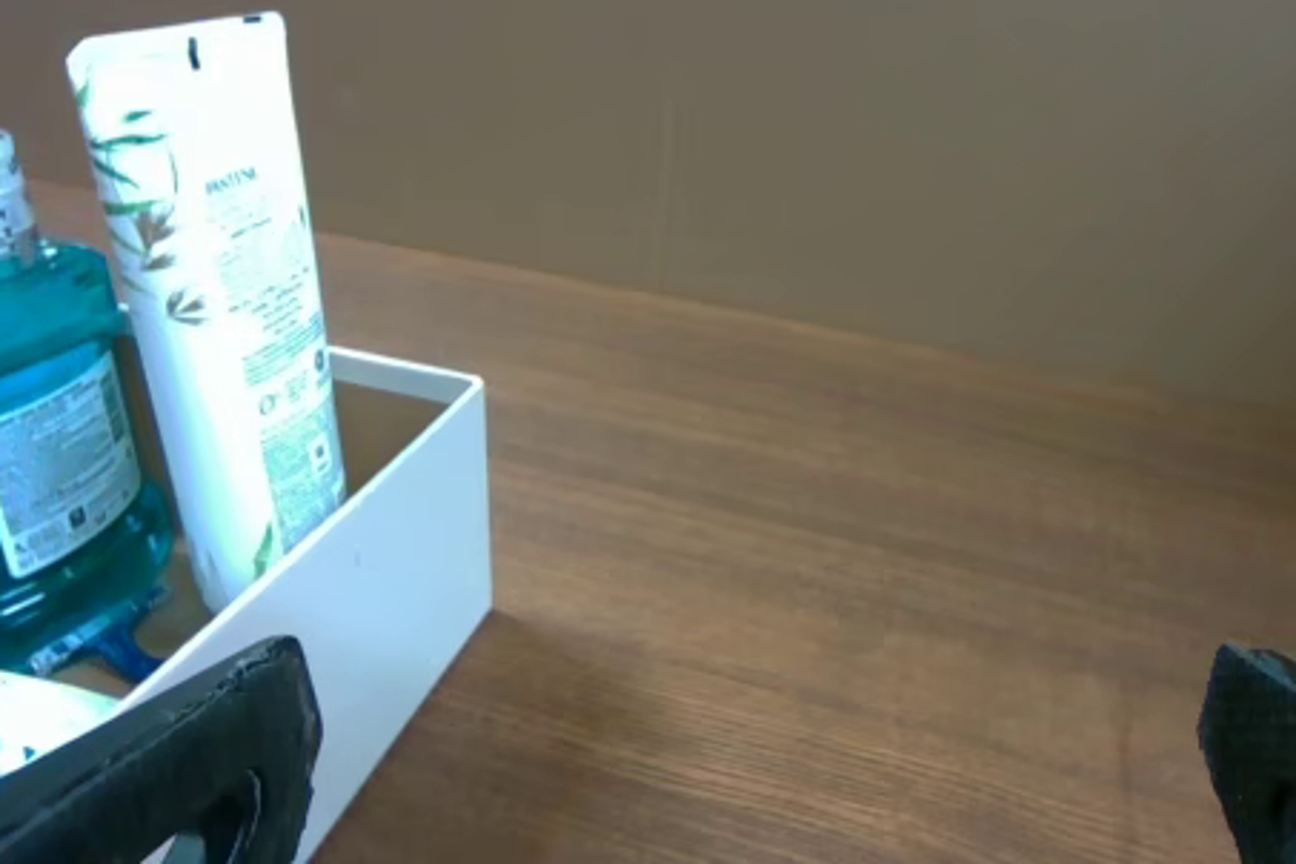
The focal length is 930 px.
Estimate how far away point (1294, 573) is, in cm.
44.4
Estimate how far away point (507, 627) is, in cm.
35.2
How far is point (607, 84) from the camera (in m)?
0.60
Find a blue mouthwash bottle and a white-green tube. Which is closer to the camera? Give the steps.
Blue mouthwash bottle: at (1, 401), depth ≈ 26.9 cm
White-green tube: at (178, 87), depth ≈ 23.5 cm
Comparison: 23.5 < 26.9
Answer: white-green tube
